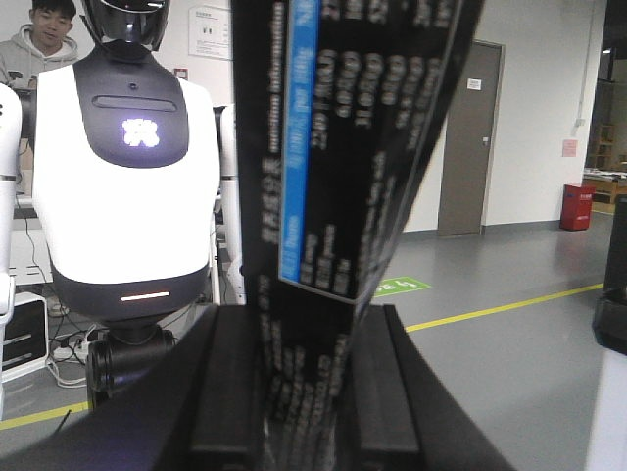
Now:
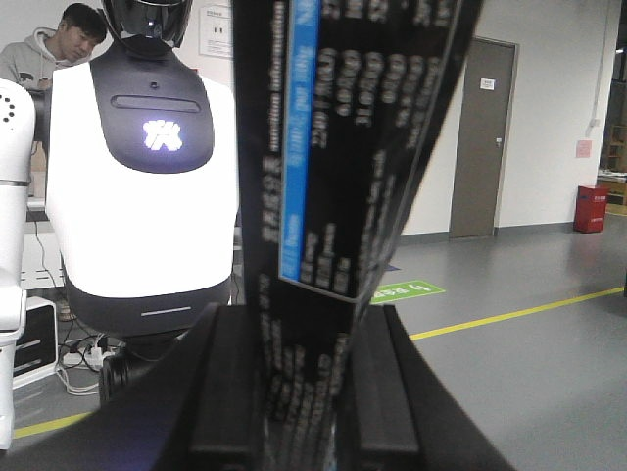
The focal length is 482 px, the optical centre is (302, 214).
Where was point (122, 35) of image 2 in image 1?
[103, 40]
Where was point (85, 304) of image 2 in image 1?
[70, 290]
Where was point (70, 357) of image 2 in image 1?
[60, 351]
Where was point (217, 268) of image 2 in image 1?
[194, 255]
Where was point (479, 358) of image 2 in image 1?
[461, 351]
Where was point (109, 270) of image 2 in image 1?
[91, 258]
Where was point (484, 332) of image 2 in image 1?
[467, 326]
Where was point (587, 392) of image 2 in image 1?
[563, 383]
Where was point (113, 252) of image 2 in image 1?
[95, 241]
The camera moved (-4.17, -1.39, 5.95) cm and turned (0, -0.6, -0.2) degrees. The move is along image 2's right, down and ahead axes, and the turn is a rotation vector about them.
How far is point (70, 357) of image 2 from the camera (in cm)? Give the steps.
Match in image 1: (60, 351)
Lens distortion: small
With the camera's turn undone = (60, 351) rotated by (0, 0.6, 0.2) degrees = (66, 349)
Shift in y = 349 - 357 = -8 px, too small to triangulate
Depth ~ 218.3 cm
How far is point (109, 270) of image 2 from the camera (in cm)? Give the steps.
Match in image 1: (91, 258)
Lens distortion: small
With the camera's turn undone = (91, 258) rotated by (0, 0.6, 0.2) degrees = (97, 257)
Shift in y = 257 - 270 = -13 px
Pixels from centre = 257 - 214 = 43 px
Depth = (focal length * move down - pixels from centre * move ahead) / shift = (482 * (-1.39) - 43 * 5.95) / (-13) = (-669.98 - 255.85) / (-13) = -925.83 / (-13) = 71.2 cm
